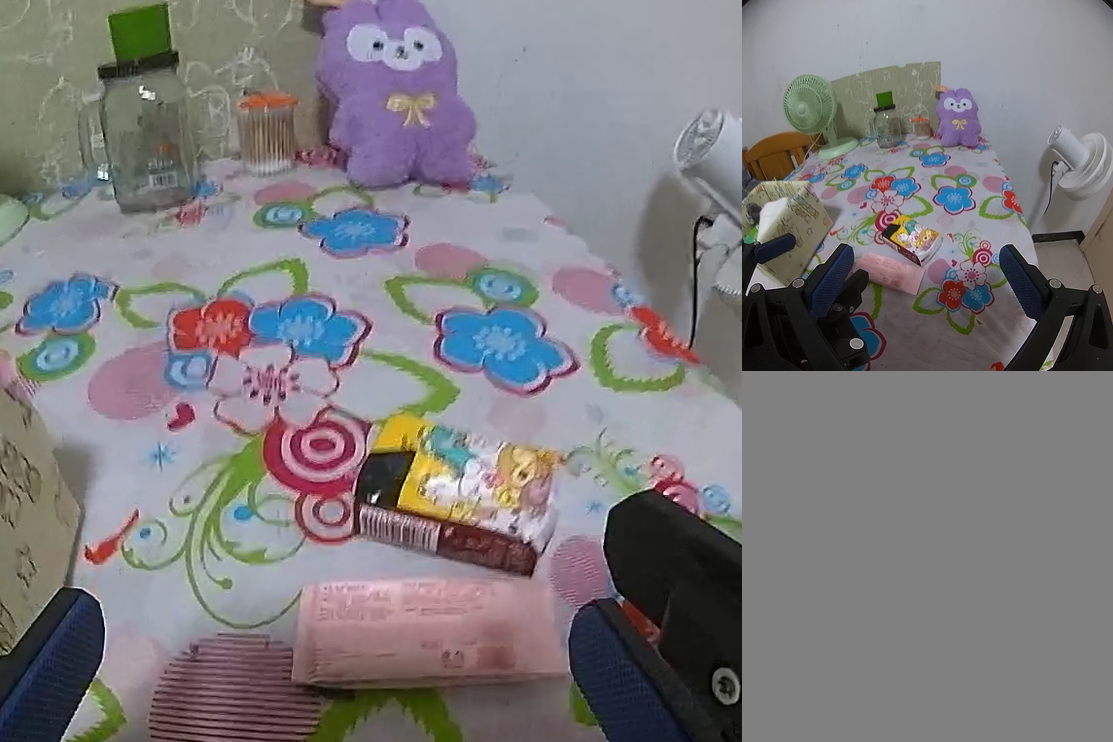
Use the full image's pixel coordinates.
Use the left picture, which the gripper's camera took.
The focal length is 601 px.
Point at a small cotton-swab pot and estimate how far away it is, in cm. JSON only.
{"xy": [266, 138], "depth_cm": 52.5}
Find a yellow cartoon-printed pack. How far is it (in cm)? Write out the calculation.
Position in the image: (464, 498)
Edge pixels: (359, 470), (550, 517)
Size in the image = √((550 - 359)² + (517 - 470)²) = 197 px
Real size ≈ 7.4 cm
Depth = focal length × real size / size in the image = 601 × 7.4 / 197 = 22.6 cm
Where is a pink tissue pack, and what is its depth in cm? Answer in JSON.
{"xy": [425, 629], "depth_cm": 18.9}
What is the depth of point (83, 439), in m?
0.279
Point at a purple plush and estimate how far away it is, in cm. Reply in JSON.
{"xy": [396, 90], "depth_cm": 46.9}
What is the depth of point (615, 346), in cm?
32.0
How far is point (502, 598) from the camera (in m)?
0.199
